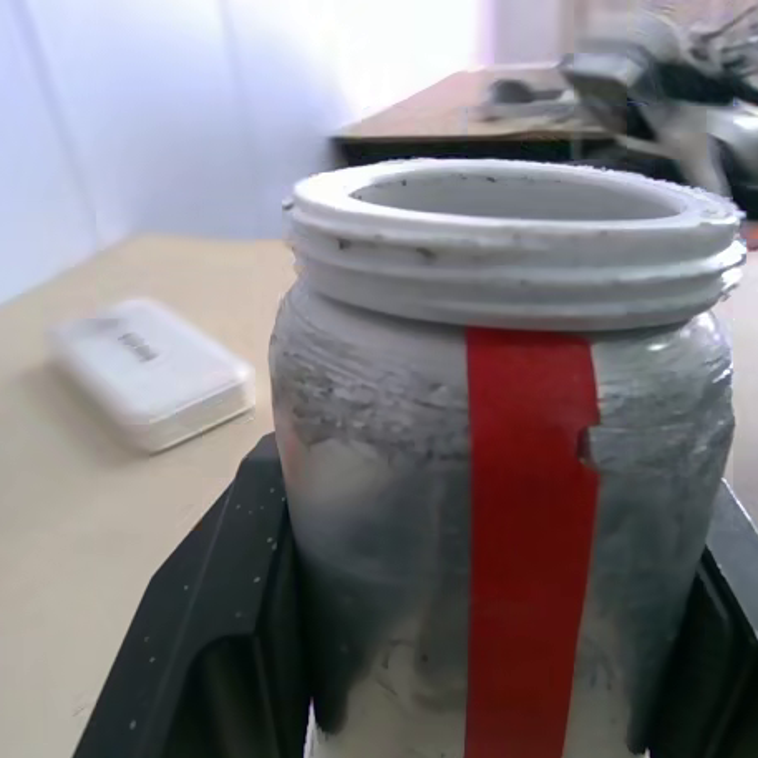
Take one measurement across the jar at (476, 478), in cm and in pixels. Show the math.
Real size ≈ 4.1 cm
Edges: (286, 478), (720, 478)
Size in pixels = 720 − 286 = 434 px
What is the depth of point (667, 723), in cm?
6.8
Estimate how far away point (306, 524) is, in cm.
6.3
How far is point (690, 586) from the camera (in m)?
0.064
